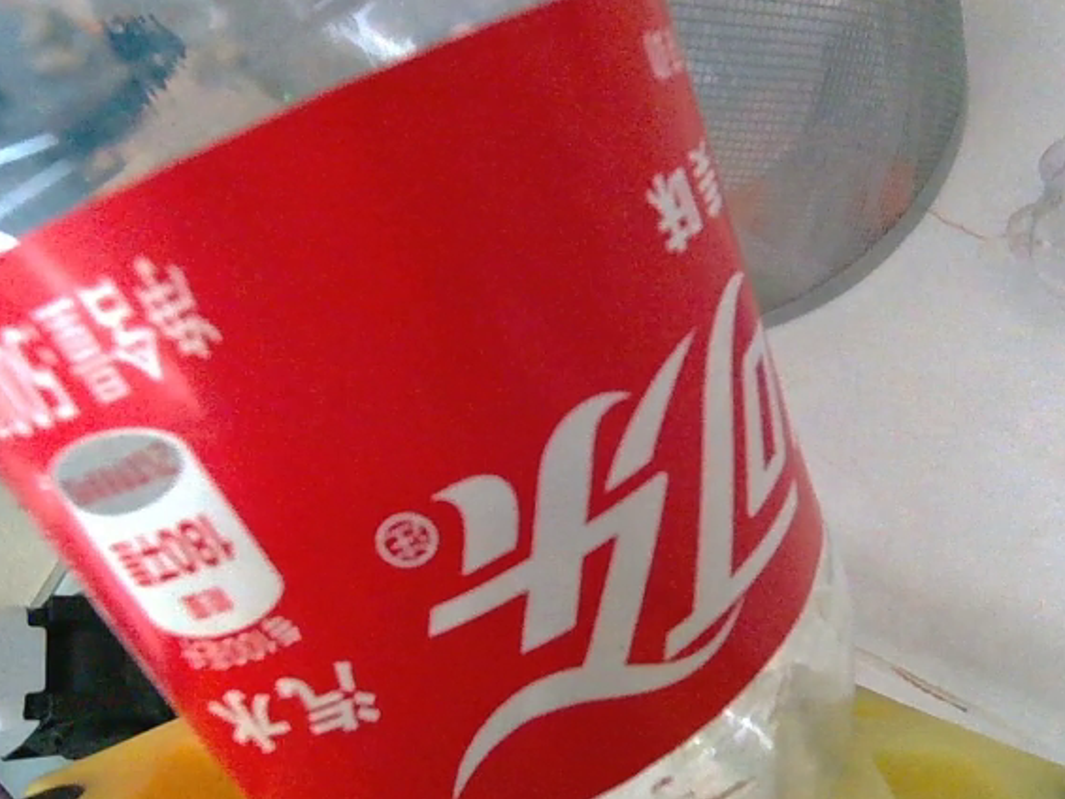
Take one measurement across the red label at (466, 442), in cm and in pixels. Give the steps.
Actual size ~ 5.8 cm
Endpoints: (105, 609), (754, 311)
Apparent size = sqrt((754 - 105)**2 + (609 - 311)**2) = 714 px
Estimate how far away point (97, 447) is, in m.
0.050
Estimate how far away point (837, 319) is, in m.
0.339
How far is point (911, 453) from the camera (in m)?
0.306
